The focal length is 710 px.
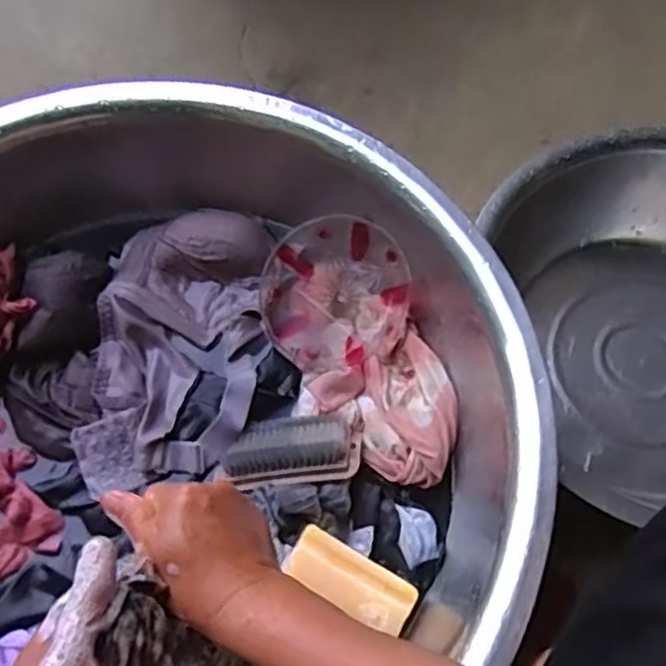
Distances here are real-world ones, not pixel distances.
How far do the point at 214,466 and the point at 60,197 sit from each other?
33.2cm

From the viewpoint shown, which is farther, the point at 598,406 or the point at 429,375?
the point at 598,406

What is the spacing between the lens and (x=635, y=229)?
31.88 inches

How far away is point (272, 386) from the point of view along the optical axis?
671mm

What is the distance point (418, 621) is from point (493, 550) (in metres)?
0.100

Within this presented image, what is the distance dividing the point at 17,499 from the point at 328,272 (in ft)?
1.165

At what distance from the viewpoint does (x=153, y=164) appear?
0.763m

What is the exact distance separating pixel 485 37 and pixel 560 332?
1.499ft

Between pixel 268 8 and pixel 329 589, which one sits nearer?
pixel 329 589

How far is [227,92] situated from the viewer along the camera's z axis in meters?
0.679

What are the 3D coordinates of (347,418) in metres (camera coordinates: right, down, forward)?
(0.014, 0.077, 0.643)

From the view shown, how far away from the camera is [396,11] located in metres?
1.016

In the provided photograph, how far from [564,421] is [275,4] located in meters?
0.705

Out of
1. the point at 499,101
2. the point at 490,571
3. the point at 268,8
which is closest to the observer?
the point at 490,571

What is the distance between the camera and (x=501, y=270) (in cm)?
59.9

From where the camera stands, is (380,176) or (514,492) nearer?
(514,492)

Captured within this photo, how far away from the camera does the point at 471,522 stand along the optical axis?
585 millimetres

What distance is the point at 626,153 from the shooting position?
2.392 ft

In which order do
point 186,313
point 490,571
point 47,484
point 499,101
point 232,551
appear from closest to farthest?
point 232,551 < point 490,571 < point 47,484 < point 186,313 < point 499,101

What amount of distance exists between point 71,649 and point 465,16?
941 mm

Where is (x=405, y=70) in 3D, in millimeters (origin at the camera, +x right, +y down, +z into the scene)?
(97, -352, 955)

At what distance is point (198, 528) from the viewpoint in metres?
0.411

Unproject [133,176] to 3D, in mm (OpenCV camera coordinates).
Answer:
(-214, -168, 763)
